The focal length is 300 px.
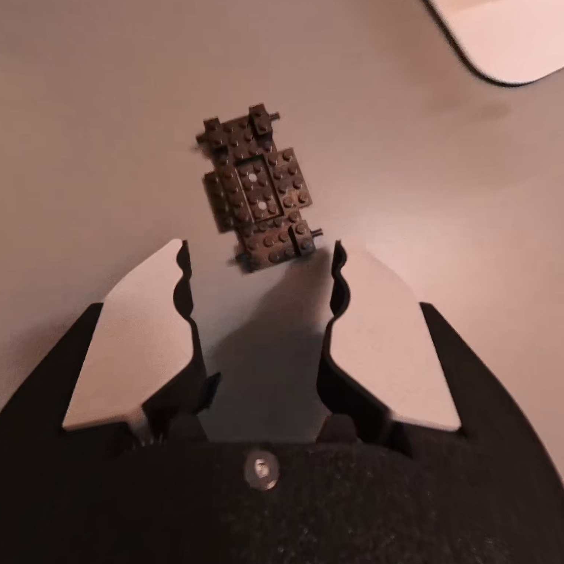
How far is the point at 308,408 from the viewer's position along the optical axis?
0.150 m

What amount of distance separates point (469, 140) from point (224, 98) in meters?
0.136

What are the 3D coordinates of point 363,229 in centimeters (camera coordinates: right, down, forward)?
(4.2, -2.8, 15.8)

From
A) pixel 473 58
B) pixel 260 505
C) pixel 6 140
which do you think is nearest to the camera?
pixel 260 505

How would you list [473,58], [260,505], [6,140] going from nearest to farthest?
[260,505]
[6,140]
[473,58]

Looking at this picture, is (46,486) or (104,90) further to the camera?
(104,90)

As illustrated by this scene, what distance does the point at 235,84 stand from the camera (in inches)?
6.11

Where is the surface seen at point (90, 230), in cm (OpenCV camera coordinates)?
(-9.8, -2.7, 14.4)

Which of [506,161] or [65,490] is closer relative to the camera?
[65,490]

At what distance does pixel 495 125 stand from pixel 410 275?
9.9 centimetres

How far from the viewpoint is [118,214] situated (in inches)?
5.75

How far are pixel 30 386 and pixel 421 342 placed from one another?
9.4cm

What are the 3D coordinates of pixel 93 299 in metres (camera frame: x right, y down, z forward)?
(-0.094, 0.008, 0.143)

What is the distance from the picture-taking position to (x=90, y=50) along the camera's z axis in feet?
0.487

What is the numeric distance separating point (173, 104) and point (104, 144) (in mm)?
42

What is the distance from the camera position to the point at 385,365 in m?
0.075

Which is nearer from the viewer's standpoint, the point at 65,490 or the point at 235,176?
the point at 65,490

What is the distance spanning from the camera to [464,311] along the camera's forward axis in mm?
160

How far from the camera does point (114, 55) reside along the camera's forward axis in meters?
0.150

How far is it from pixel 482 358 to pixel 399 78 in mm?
156

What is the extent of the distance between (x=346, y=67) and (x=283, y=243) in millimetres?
108

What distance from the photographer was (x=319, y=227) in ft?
0.510

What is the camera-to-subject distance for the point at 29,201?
0.465ft
